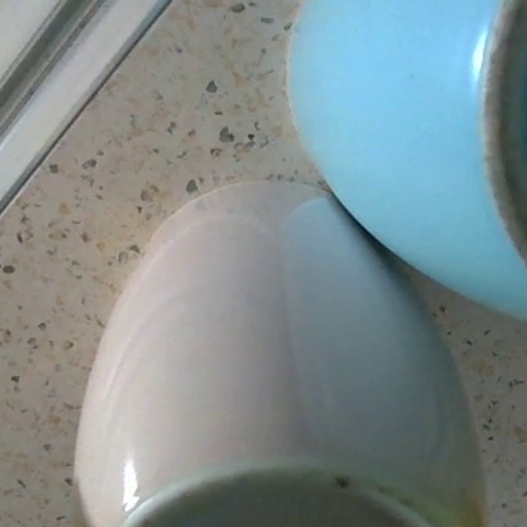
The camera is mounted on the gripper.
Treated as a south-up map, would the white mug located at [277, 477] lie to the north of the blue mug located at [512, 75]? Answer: Yes.
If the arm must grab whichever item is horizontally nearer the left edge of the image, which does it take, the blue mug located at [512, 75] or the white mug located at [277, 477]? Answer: The white mug.
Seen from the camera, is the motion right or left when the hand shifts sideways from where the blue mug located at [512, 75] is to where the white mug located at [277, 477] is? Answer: Left.
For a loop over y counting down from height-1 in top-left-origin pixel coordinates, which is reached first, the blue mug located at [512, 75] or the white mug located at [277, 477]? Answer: The white mug.
